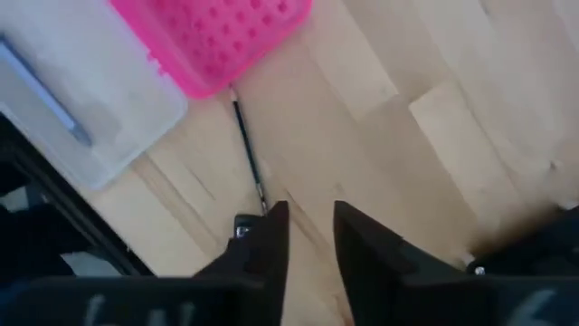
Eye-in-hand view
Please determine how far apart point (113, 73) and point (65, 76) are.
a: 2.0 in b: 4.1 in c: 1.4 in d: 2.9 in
a

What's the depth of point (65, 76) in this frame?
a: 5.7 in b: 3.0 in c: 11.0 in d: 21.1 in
c

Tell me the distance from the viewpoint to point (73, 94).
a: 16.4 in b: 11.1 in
b

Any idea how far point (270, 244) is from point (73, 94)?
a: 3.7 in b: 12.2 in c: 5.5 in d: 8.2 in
b

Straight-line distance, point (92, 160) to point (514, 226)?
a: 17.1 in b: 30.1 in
a

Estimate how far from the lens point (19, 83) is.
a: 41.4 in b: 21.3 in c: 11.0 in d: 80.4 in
c

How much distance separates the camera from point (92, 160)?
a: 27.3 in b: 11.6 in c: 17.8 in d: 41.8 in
b

